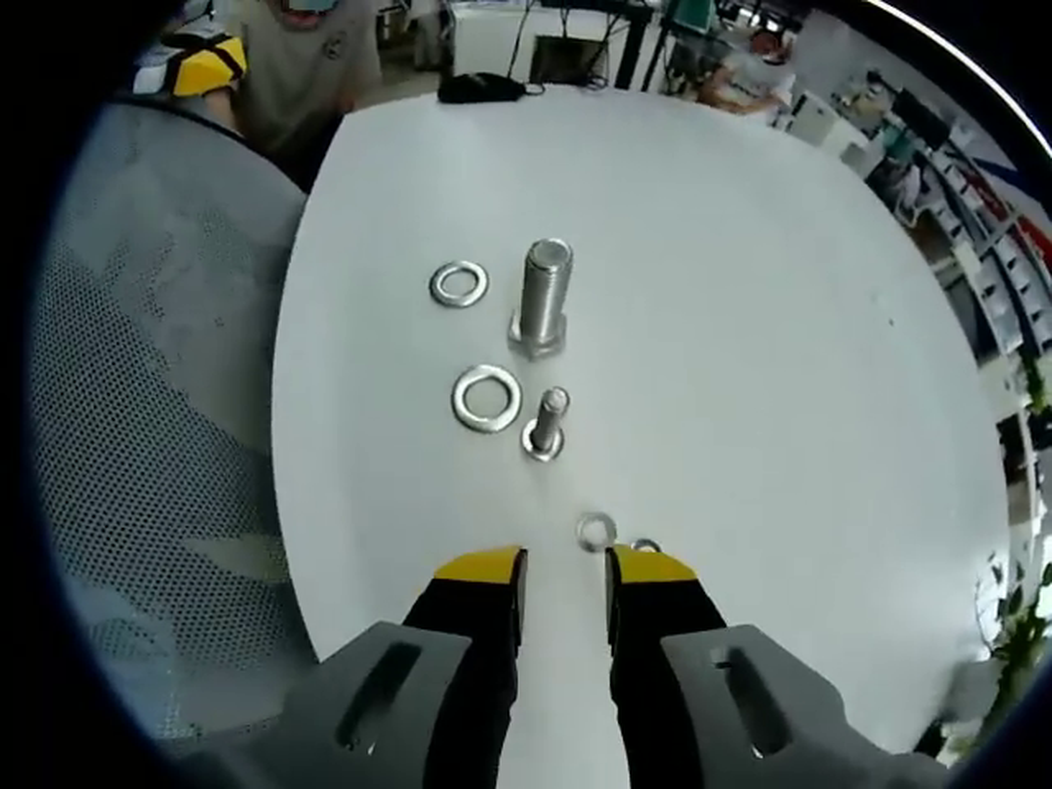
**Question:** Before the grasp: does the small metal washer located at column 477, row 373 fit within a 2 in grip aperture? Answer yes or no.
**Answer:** yes

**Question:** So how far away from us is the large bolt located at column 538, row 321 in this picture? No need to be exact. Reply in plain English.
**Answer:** The large bolt located at column 538, row 321 sits about 6 in away.

